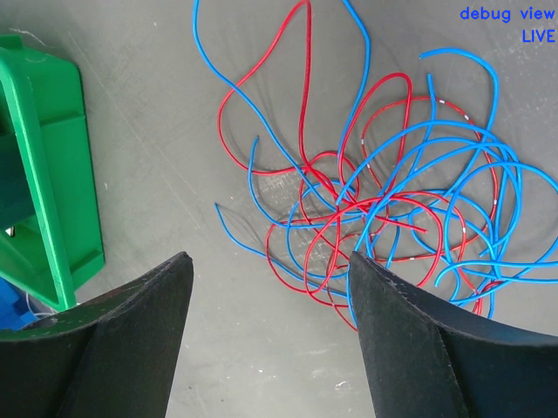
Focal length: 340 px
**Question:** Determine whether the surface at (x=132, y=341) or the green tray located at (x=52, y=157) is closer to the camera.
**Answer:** The surface at (x=132, y=341).

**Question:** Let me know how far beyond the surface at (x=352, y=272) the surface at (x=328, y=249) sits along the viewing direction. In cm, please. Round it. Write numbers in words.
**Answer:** Ten centimetres.

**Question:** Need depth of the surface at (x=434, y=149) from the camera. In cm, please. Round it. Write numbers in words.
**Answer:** Nineteen centimetres.

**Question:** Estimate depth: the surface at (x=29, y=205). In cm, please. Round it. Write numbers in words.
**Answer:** Twenty-nine centimetres.

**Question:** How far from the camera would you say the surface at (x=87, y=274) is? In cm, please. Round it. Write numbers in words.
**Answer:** Thirty-five centimetres.

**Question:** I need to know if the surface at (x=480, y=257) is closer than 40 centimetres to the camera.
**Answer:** Yes.

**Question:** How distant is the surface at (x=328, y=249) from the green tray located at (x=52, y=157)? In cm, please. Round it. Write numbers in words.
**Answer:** Twenty-two centimetres.

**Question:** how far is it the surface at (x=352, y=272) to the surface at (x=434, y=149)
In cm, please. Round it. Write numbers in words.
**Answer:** Nine centimetres.

